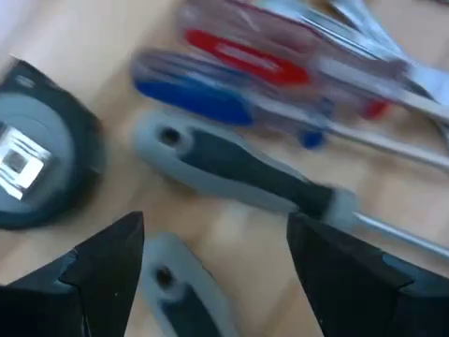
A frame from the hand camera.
### If the grey tape measure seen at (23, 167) were nudged slightly to the left in the image, would the gap between it and the grey-and-black handle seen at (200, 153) in the photo shrink?
(A) no
(B) yes
A

### Of the gripper's right or left sides in the wrist camera view, which one has the grey tape measure?
(A) right
(B) left
B

